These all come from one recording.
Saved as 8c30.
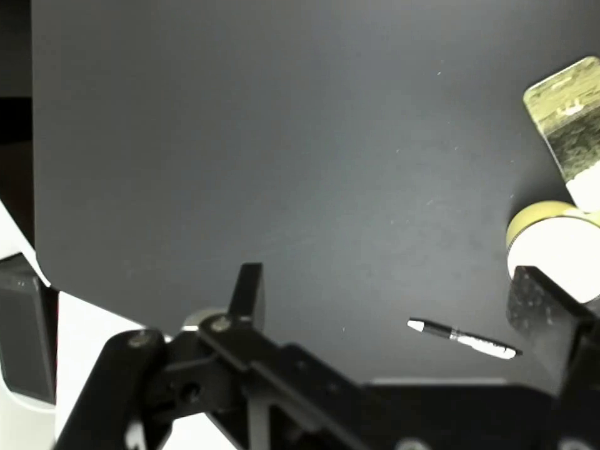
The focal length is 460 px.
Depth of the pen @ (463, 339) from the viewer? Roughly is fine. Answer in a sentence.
Looking through the camera, the pen @ (463, 339) is about 58 cm away.

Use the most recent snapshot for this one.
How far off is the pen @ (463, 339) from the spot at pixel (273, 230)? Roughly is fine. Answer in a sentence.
The spot at pixel (273, 230) and the pen @ (463, 339) sit about 28 cm from each other.

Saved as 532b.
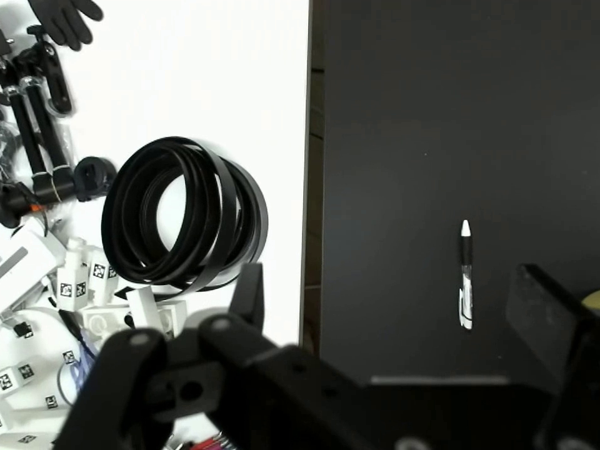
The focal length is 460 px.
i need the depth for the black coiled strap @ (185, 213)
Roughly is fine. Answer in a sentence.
The camera depth at the black coiled strap @ (185, 213) is 58 cm.

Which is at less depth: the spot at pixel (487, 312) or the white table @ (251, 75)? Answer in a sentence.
Between the spot at pixel (487, 312) and the white table @ (251, 75), the one that comes first in depth is the spot at pixel (487, 312).

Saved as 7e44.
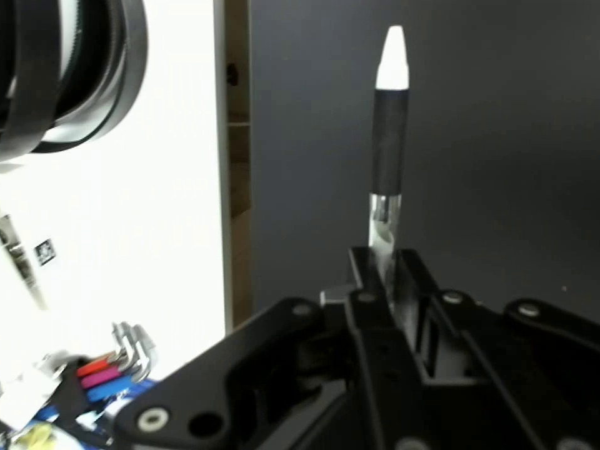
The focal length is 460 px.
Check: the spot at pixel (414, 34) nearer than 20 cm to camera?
Nope.

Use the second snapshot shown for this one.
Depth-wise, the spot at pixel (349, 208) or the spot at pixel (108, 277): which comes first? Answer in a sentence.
When the spot at pixel (349, 208) and the spot at pixel (108, 277) are compared by distance to the camera, the closer is the spot at pixel (349, 208).

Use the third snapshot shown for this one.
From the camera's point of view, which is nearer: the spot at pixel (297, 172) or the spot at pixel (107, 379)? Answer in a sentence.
The spot at pixel (297, 172) and the spot at pixel (107, 379) differ in depth, and the closer of them is the spot at pixel (297, 172).

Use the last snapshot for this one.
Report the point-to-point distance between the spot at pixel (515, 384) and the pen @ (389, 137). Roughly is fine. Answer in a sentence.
A string stretched from the spot at pixel (515, 384) to the pen @ (389, 137) would measure 9 cm.

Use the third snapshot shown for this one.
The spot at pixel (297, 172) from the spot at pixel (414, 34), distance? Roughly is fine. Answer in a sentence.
The distance from the spot at pixel (297, 172) to the spot at pixel (414, 34) is 12 cm.

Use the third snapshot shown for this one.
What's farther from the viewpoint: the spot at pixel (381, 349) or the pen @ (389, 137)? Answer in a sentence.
Of the spot at pixel (381, 349) and the pen @ (389, 137), the one farther from the camera is the pen @ (389, 137).

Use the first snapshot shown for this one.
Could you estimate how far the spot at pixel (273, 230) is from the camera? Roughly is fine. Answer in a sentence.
The picture puts the spot at pixel (273, 230) at a depth of 62 cm.

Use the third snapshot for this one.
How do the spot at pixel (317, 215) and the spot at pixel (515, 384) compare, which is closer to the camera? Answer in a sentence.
Out of the spot at pixel (317, 215) and the spot at pixel (515, 384), closest to the camera is the spot at pixel (515, 384).

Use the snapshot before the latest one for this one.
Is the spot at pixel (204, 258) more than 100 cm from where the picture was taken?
Nope.

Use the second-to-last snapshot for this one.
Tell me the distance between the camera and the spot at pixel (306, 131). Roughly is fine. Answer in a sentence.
The picture puts the spot at pixel (306, 131) at a depth of 62 cm.

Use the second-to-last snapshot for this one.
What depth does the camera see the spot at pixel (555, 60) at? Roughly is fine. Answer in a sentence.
Relative to the camera, the spot at pixel (555, 60) sits at a depth of 51 cm.

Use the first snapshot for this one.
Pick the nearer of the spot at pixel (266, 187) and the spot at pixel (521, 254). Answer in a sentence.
Looking at the spot at pixel (266, 187) and the spot at pixel (521, 254), what sits nearer the lens is the spot at pixel (521, 254).

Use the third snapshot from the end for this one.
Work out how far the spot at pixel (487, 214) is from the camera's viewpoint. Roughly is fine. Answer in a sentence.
The spot at pixel (487, 214) is at a depth of 53 cm.

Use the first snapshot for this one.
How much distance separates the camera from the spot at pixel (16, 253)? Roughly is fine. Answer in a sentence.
Looking through the camera, the spot at pixel (16, 253) is about 139 cm away.

